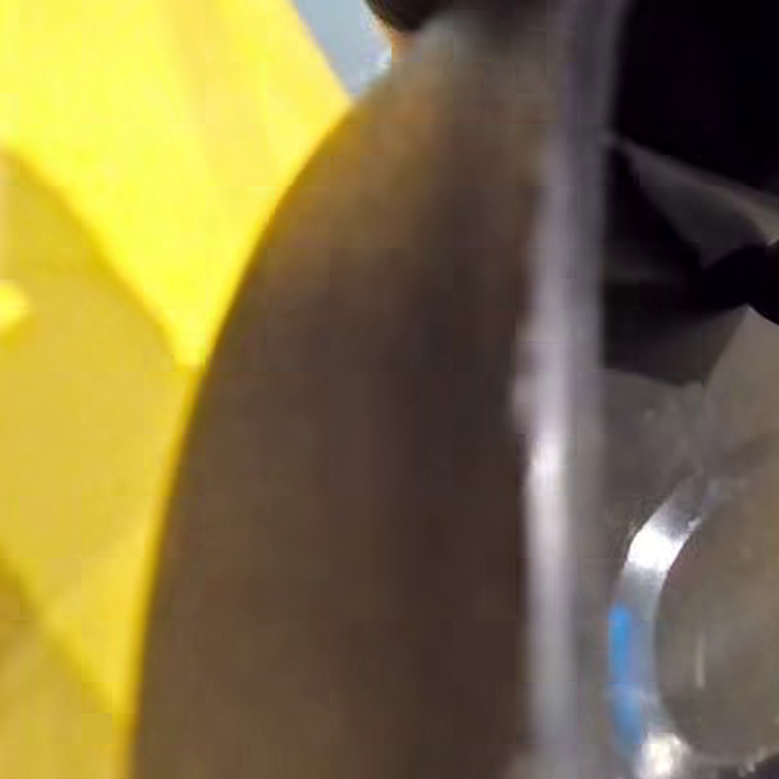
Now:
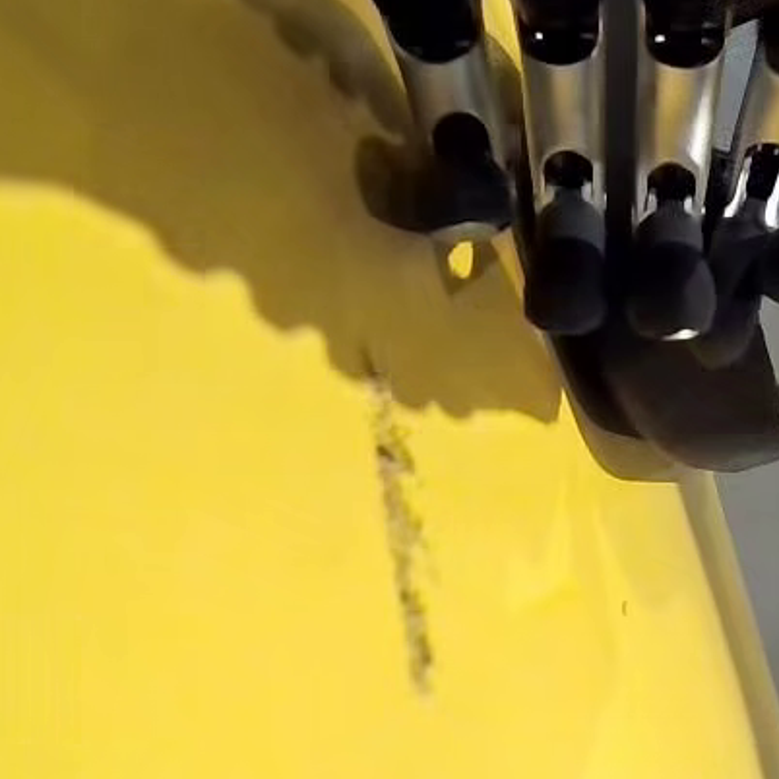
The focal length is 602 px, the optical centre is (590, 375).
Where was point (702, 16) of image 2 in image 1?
on the gripper
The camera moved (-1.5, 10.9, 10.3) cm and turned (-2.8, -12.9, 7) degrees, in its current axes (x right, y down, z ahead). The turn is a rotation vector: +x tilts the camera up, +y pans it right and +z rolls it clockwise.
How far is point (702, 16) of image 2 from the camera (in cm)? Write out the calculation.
In image 1: it moves with the camera, so can't triangulate
Depth ~ 6.2 cm
